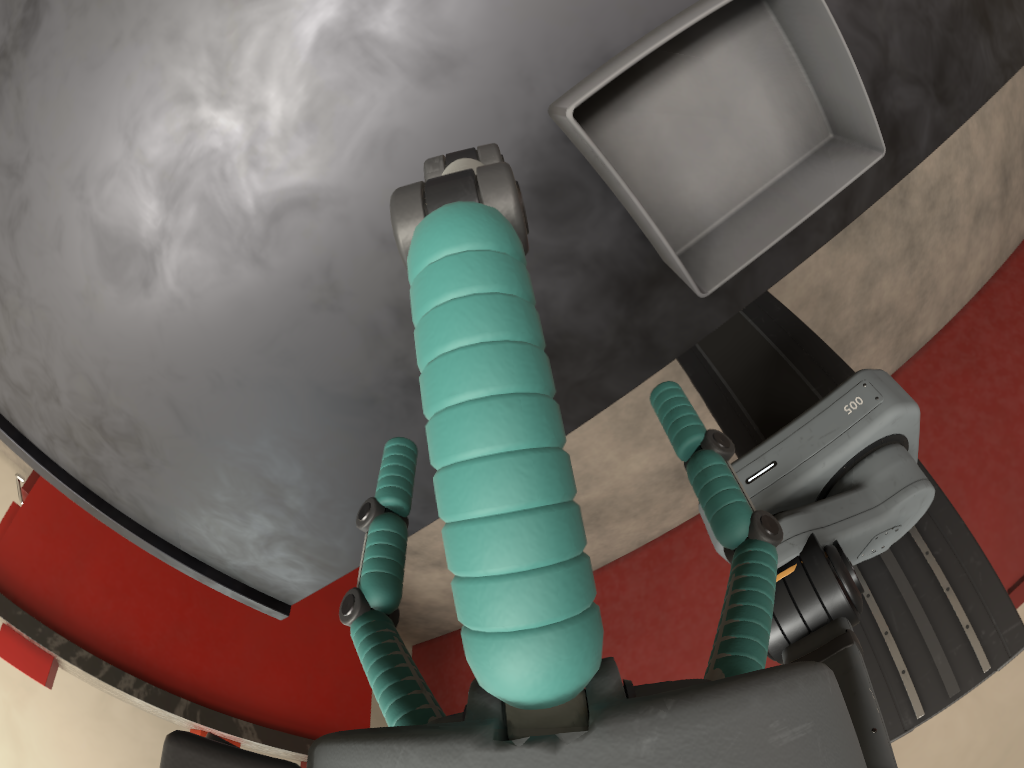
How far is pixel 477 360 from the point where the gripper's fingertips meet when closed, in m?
0.13

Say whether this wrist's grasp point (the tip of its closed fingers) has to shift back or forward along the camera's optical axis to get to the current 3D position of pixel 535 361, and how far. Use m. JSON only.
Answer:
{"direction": "back", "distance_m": 0.128}

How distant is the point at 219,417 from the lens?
34.7 centimetres

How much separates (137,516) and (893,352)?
2.53m

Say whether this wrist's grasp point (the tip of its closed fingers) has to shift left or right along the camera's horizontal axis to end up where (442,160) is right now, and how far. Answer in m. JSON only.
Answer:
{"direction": "left", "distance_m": 0.018}

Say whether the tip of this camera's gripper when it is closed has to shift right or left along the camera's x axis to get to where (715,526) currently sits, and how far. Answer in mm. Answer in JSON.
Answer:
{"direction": "right", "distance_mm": 67}

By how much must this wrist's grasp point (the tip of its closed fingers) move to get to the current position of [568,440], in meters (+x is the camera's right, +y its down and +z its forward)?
(0.205, 0.218, 1.414)

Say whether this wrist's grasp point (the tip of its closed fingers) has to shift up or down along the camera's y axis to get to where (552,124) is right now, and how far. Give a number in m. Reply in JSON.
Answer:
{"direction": "up", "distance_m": 0.147}

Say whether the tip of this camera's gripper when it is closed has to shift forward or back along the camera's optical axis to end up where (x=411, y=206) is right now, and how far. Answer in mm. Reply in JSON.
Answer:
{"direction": "back", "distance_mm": 120}

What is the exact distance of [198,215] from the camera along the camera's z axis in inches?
9.45

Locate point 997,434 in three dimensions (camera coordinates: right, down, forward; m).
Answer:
(2.019, 0.210, 1.007)

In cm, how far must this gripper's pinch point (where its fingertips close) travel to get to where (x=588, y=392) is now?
19.8

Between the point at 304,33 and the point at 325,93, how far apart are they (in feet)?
0.14

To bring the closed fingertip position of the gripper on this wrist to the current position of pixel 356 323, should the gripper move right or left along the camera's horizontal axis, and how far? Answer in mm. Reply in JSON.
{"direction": "left", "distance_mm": 116}

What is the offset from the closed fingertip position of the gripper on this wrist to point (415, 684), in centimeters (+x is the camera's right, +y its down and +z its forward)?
(-2.9, 9.5, -7.5)

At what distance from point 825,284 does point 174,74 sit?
68.13 inches

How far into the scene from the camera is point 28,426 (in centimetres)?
32.9

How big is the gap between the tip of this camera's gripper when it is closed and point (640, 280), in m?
0.17

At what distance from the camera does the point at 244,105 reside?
0.665ft

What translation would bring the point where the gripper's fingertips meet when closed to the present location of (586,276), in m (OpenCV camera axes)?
(0.050, -0.064, 0.124)
